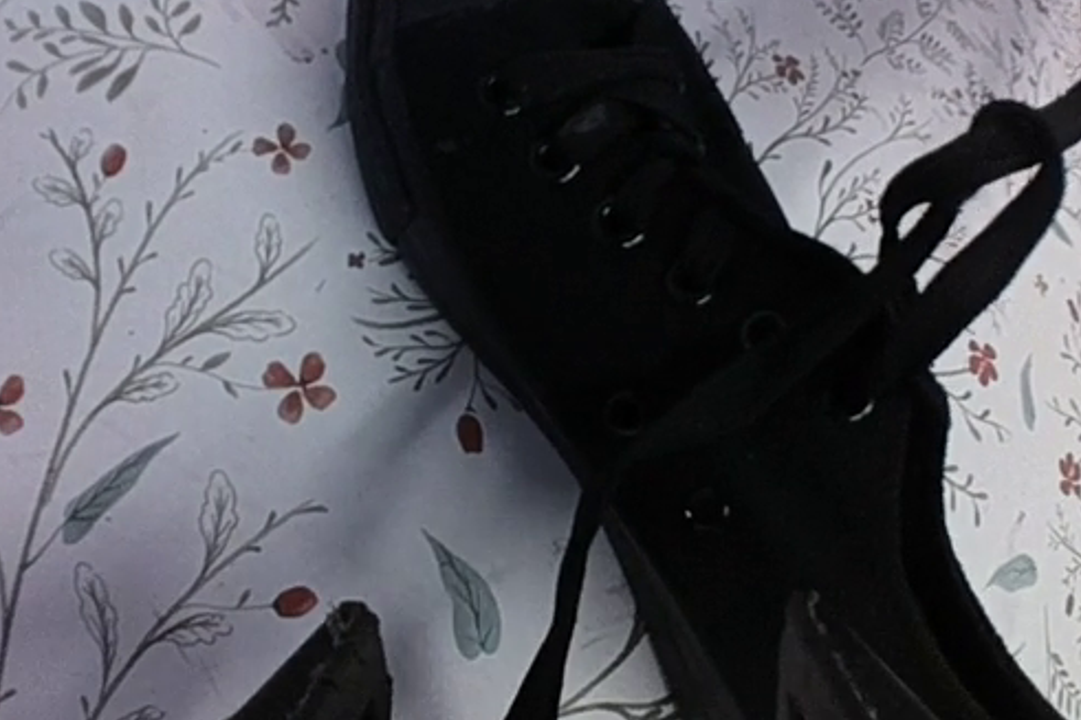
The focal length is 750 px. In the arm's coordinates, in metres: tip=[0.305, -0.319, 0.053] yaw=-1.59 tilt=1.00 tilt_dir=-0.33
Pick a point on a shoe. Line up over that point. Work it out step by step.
Shoe: at (736, 397)
Going straight down, the gripper lands at: (478, 633)
Gap right in the image ≈ 0.026 m
Gap up in the image ≈ 0.039 m
Image right, in the arm's axes = (cos(yaw), sin(yaw)) = (cos(-1.59), sin(-1.59)) = (-0.019, -1.000)
Image up, in the arm's axes = (-sin(yaw), cos(yaw)) = (1.000, -0.019)
Move = gap right × image right + gap up × image up = 0.026 × (-0.019, -1.000) + 0.039 × (1.000, -0.019) = (0.039, -0.027) m
New position = tip + move = (0.305, -0.319) + (0.039, -0.027) = (0.344, -0.346) m
Length of the move = √(0.039² + (-0.027)²) = 0.047 m
Lined up to begin with (within 0.02 m)? 0.047 ≥ 0.02, so no
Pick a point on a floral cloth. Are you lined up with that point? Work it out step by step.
Floral cloth: at (188, 419)
Going straight down, the gripper lands at: (478, 633)
Gap right in the image ≈ -0.060 m
Gap up in the image ≈ 0.035 m
Image right, in the arm's axes = (cos(yaw), sin(yaw)) = (cos(-1.59), sin(-1.59)) = (-0.019, -1.000)
Image up, in the arm's axes = (-sin(yaw), cos(yaw)) = (1.000, -0.019)
Move = gap right × image right + gap up × image up = -0.060 × (-0.019, -1.000) + 0.035 × (1.000, -0.019) = (0.036, 0.059) m
New position = tip + move = (0.305, -0.319) + (0.036, 0.059) = (0.341, -0.260) m
Length of the move = √(0.036² + 0.059²) = 0.069 m
Lined up (within 0.02 m)? 0.069 ≥ 0.02, so no
